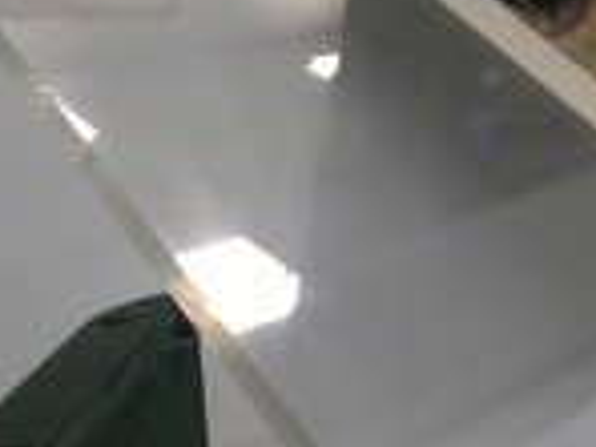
> Work out whether the surface at (348, 151) or the surface at (521, 74) is the more distant one.
I think the surface at (521, 74).
> Okay, the surface at (187, 444) versus the surface at (42, 211): which one's closer to the camera?
The surface at (187, 444) sits closer.
> What margin of depth does the surface at (573, 26) have over the surface at (271, 146)?
52 mm, approximately.
> How far back from the lens is the surface at (432, 163)?
That's 128 mm.
